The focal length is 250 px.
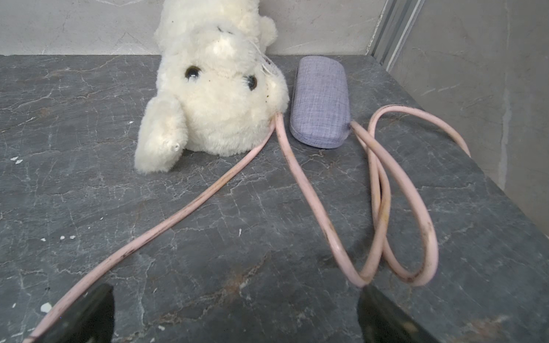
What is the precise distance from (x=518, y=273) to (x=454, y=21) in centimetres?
31.1

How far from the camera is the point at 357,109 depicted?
33.4 centimetres

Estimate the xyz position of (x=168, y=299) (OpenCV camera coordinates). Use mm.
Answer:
(-72, 79, 163)

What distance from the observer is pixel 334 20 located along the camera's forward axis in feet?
1.360

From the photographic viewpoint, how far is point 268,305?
0.568 ft

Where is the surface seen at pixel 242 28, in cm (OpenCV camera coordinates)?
(-3.2, -13.1, 23.2)

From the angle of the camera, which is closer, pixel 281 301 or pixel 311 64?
pixel 281 301

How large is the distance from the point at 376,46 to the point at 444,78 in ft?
0.395

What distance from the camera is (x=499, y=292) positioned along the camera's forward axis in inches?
8.24

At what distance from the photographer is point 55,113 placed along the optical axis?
0.250m

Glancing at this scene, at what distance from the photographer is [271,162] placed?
251 mm

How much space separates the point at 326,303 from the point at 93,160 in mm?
233

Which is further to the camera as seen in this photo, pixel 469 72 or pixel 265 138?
pixel 469 72

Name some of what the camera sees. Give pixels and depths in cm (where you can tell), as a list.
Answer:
- white plush toy (217, 85): 18.6 cm
- pink cord (321, 219)
- lilac glasses case (321, 101)

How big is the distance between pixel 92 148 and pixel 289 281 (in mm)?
220

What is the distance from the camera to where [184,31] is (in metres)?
0.233

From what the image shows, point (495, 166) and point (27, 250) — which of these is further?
point (495, 166)

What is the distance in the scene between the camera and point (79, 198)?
194 mm
